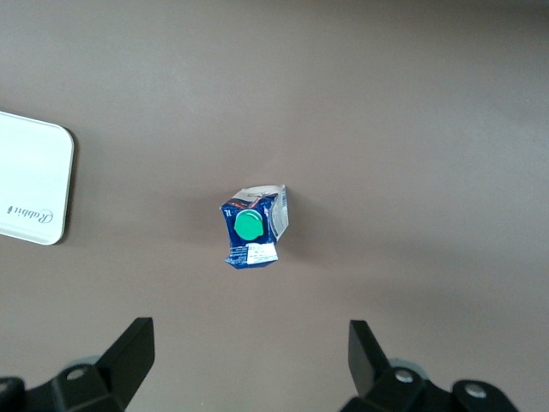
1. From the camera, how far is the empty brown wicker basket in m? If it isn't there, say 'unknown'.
unknown
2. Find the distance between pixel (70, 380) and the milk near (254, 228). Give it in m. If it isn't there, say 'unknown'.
0.274
